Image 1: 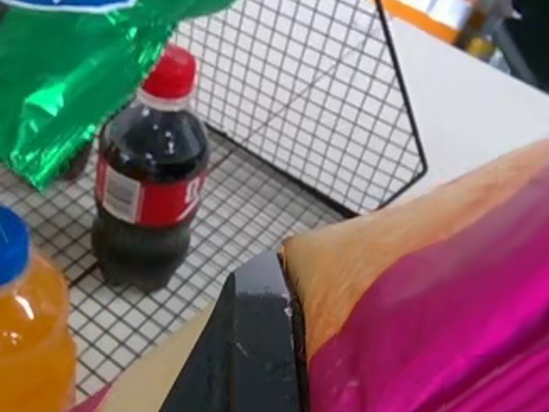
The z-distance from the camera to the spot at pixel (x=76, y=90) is seventeen centimetres.
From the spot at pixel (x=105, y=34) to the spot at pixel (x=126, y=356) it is twenty-three centimetres.
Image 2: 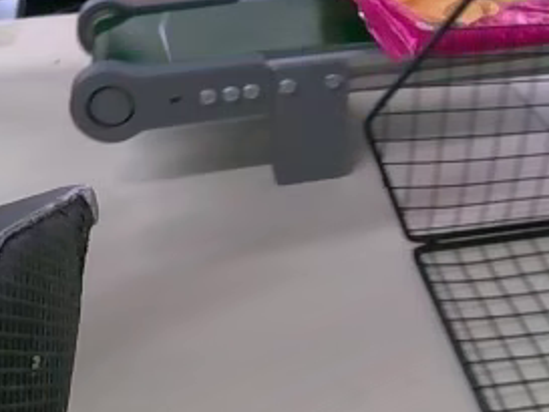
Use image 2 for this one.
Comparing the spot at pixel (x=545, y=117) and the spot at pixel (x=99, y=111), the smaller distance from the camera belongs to the spot at pixel (x=99, y=111).
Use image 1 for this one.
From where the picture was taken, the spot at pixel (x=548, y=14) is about one hundred thirty-four centimetres away.
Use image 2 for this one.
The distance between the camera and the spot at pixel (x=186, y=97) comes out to thirty-nine centimetres.
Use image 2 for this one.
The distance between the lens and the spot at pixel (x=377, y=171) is forty-three centimetres.
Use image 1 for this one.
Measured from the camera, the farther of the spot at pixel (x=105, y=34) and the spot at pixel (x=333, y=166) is the spot at pixel (x=333, y=166).
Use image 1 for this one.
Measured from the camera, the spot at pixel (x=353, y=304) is seven centimetres away.
